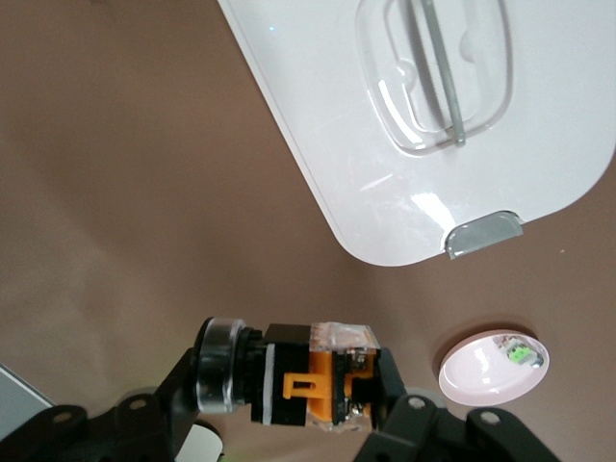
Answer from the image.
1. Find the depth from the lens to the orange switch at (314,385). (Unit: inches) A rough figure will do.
about 5 in
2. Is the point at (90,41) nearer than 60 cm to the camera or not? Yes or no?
yes
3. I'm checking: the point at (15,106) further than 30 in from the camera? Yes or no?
no
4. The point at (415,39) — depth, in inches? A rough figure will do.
about 10 in
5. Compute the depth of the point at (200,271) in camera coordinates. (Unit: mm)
about 537 mm
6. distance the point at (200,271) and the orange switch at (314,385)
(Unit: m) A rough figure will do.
about 0.44 m
